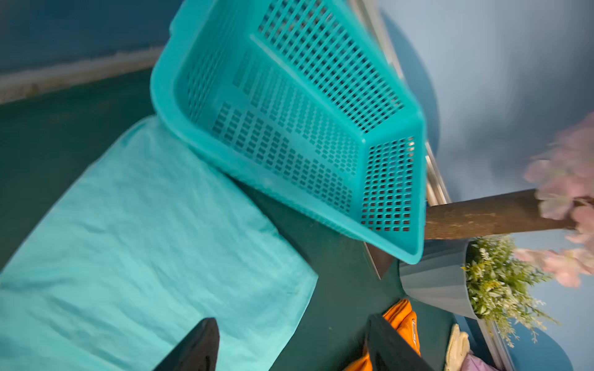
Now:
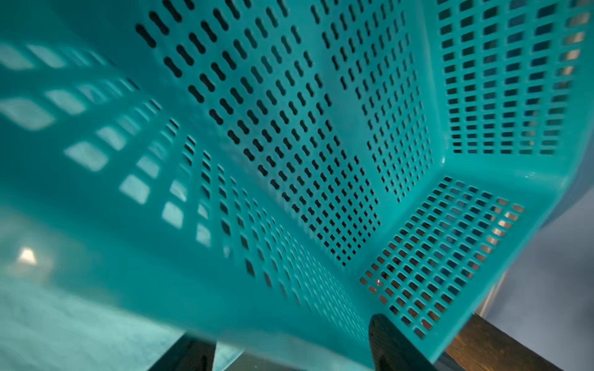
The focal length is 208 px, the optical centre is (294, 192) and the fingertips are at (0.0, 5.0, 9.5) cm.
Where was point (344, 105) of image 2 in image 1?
[294, 139]
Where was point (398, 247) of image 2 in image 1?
[369, 197]
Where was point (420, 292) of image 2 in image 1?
[394, 209]
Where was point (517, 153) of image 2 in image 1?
[391, 115]
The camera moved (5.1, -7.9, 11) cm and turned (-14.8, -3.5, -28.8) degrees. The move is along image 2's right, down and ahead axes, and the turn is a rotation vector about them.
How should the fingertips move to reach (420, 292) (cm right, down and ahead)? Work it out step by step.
Same point in image 1: (394, 209)
Lens distortion: small
Without the rotation = (394, 209) rotated by (14.8, 3.5, 28.8) degrees = (400, 207)
Shift in y = 207 − 292 = -85 px
Pixels from centre = 207 − 192 = 15 px
Depth = (focal length × move down − pixels from centre × move ahead) ÷ shift = (208 × (-7.9) − 15 × 11) ÷ (-85) = (-1643.2 − 165) ÷ (-85) = -1808.2 ÷ (-85) = 21.3 cm
Right of the camera ≈ 13.0 cm
Down from the camera ≈ 9.5 cm
From the fingertips = (right, down, depth) − fingertips = (13.0, 9.5, 21.3) − (0.0, 5.0, 9.5) = (13.0, 4.5, 11.8) cm
Between the fingers? no
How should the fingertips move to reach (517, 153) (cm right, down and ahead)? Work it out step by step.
Same point in image 1: (391, 115)
Lens distortion: small, but non-square pixels can throw off triangulation
Depth ≈ 19.5 cm
Right of the camera ≈ 21.0 cm
Down from the camera ≈ -3.5 cm
From the fingertips = (right, down, depth) − fingertips = (21.0, -3.5, 19.5) − (0.0, 5.0, 9.5) = (21.0, -8.5, 10.0) cm
Between the fingers? no
